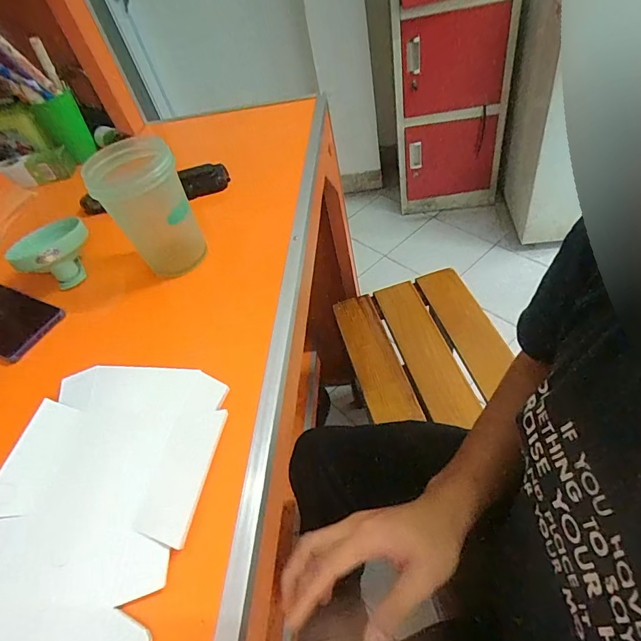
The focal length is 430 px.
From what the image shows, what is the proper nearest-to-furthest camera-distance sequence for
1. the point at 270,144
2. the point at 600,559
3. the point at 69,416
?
the point at 600,559 < the point at 69,416 < the point at 270,144

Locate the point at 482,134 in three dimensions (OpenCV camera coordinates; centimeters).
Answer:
(58.6, -67.5, 157.7)

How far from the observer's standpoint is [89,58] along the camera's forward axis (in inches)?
29.99

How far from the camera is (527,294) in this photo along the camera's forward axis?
1.491 m

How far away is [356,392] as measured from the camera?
1397 mm

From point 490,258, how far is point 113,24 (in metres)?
2.049

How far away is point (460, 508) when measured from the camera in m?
0.355

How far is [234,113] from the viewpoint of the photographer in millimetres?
811

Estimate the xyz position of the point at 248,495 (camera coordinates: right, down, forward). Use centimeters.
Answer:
(-5.5, 13.3, 32.9)

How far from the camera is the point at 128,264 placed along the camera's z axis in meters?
0.577

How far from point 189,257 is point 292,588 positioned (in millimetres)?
355

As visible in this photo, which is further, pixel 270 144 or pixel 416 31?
pixel 416 31

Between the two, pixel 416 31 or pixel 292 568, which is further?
pixel 416 31

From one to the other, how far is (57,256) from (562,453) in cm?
53.7

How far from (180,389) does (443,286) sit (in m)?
0.768

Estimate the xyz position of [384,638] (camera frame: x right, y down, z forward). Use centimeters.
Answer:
(4.5, 22.1, 30.2)

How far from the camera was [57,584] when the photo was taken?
0.991ft

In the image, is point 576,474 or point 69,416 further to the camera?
point 69,416

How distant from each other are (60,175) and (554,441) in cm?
83.6

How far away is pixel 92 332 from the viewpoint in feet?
2.496

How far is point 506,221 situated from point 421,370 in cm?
94.0

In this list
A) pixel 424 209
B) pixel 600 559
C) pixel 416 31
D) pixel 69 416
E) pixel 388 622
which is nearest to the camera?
pixel 600 559

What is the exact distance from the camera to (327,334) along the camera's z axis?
1344mm
